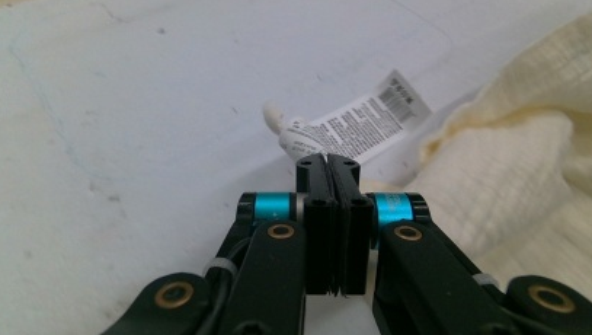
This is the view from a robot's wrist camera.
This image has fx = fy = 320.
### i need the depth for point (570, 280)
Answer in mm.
The depth of point (570, 280) is 147mm.

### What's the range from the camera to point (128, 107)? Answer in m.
Relative to the camera, point (128, 107) sits at a depth of 0.195m.

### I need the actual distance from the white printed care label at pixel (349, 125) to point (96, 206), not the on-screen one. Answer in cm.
The distance from the white printed care label at pixel (349, 125) to point (96, 206) is 14.8cm.

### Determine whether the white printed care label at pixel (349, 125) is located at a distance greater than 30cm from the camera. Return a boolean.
False

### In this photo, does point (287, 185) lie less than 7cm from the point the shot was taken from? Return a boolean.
False

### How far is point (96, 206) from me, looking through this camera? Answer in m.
Relative to the camera, point (96, 206) sits at a depth of 0.157m.

